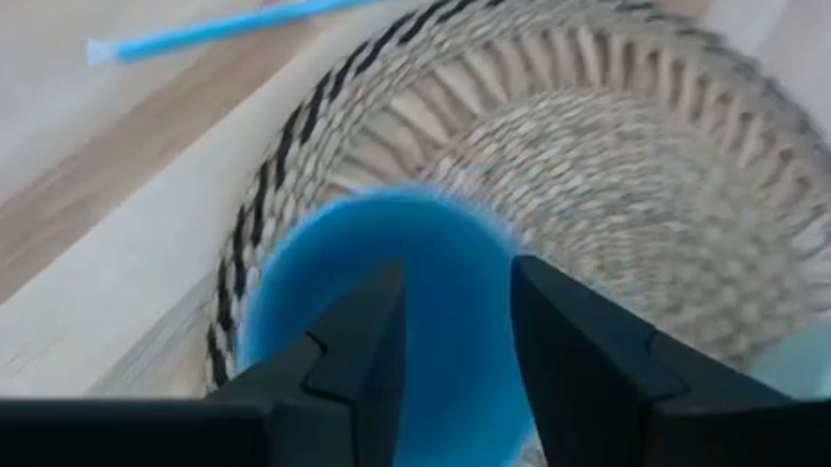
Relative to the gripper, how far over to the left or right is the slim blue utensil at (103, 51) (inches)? Close to 5.5 inches to the left.
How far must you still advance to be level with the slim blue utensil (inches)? About 6.0 inches, forward only.
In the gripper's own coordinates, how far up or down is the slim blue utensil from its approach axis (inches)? Around 1.0 inches up, I think.
